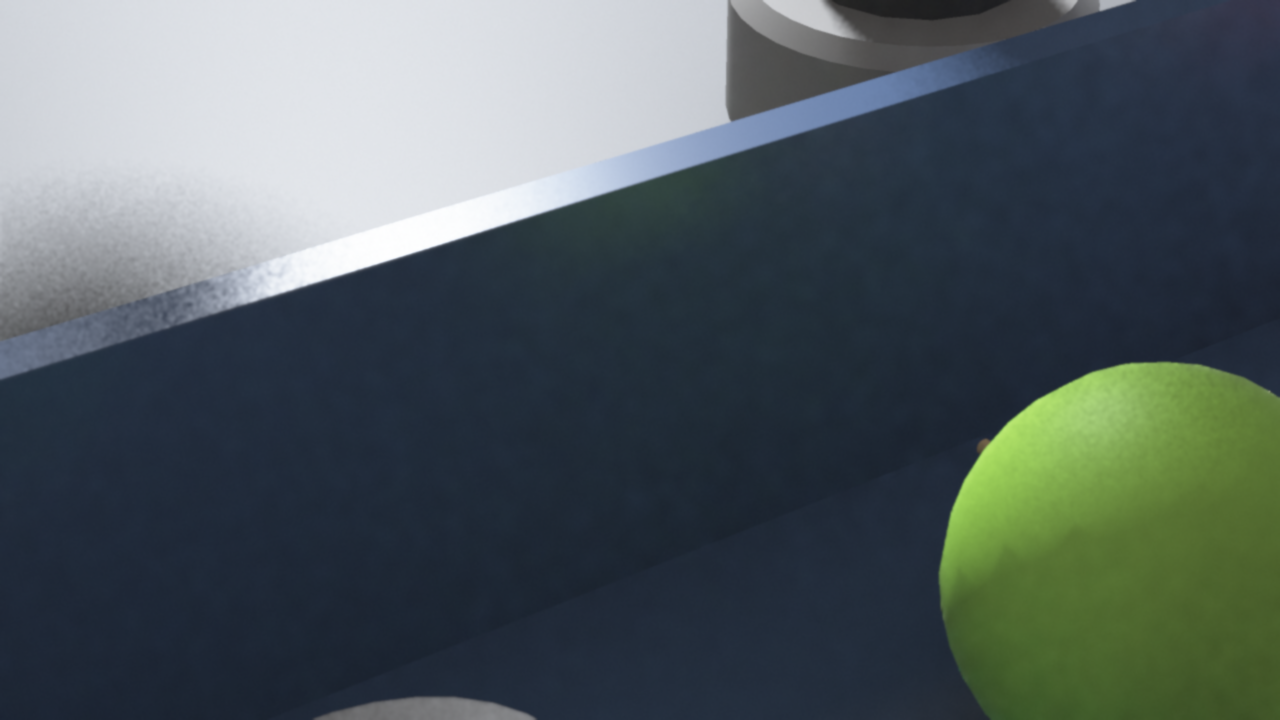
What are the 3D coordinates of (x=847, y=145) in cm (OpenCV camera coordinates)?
(3.2, -3.3, 36.1)

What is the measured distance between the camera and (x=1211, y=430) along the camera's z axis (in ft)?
1.012

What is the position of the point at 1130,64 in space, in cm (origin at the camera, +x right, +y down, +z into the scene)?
(8.1, -4.9, 38.8)

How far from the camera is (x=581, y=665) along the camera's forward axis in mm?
361

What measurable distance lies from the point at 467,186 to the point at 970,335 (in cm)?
13.8

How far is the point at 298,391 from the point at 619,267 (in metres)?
0.053

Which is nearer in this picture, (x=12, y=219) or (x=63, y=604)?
(x=63, y=604)

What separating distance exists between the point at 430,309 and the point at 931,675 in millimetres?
97

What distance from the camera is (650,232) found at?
1.138ft

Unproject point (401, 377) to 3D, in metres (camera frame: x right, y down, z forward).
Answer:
(-0.034, 0.002, 0.334)

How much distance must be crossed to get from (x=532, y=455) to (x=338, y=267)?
5.0 cm

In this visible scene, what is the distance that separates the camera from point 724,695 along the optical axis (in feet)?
1.166

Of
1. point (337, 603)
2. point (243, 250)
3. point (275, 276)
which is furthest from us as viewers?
point (243, 250)

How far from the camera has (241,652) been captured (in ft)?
1.121

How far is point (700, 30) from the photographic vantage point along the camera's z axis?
0.559m

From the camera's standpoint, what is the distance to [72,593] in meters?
0.320

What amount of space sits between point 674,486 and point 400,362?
0.062 m

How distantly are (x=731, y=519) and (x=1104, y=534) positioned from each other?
0.095m

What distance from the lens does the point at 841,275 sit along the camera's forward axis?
0.374 metres

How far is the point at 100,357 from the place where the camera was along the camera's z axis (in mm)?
305

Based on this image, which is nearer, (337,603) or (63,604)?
(63,604)

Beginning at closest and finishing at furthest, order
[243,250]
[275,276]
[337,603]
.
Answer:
[275,276] < [337,603] < [243,250]

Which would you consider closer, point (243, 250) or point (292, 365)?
point (292, 365)
